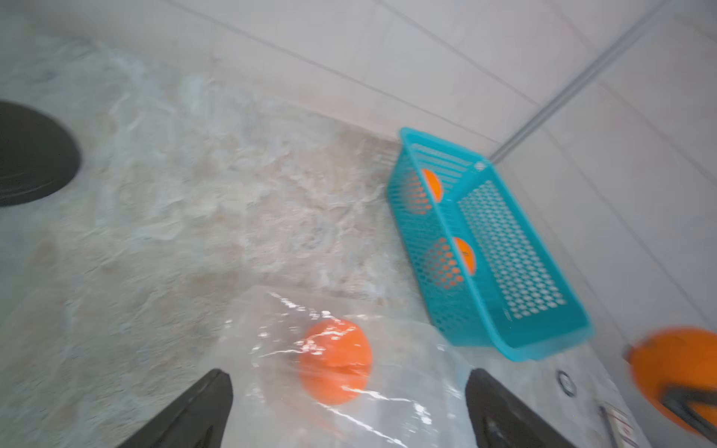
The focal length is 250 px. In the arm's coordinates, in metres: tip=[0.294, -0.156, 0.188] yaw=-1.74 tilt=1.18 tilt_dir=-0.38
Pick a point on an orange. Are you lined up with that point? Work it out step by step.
Orange: at (337, 358)
Going straight down, the gripper lands at: (256, 415)
Gap right in the picture ~ 0.057 m
Gap up in the picture ~ 0.040 m
Picture right, in the arm's axes = (cos(yaw), sin(yaw)) = (cos(-1.74), sin(-1.74)) = (-0.168, -0.986)
Picture up, in the arm's axes = (-sin(yaw), cos(yaw)) = (0.986, -0.168)
Move = gap right * picture right + gap up * picture up = 0.057 * (-0.168, -0.986) + 0.040 * (0.986, -0.168) = (0.030, -0.063) m
Goal = tip + move = (0.294, -0.156) + (0.030, -0.063) = (0.324, -0.219) m
Distance to move = sqrt(0.030**2 + (-0.063)**2) = 0.070 m
Lined up (within 0.02 m)? 0.070 >= 0.02, so no
